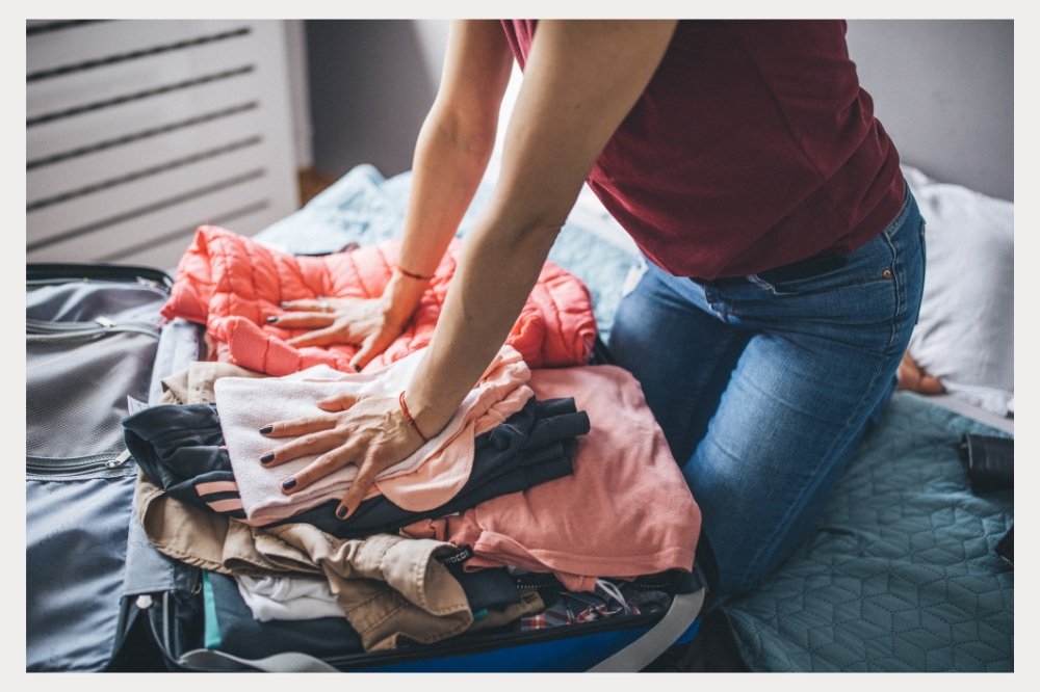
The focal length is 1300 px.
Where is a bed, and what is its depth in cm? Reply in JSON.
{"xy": [894, 481], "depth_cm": 156.1}
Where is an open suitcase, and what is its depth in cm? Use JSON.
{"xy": [187, 602], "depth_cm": 119.7}
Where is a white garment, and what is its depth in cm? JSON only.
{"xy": [392, 482], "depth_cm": 123.6}
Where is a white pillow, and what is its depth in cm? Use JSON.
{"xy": [967, 293], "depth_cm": 163.4}
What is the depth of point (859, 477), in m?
1.570
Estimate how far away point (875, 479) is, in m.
1.565
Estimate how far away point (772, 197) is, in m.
1.215
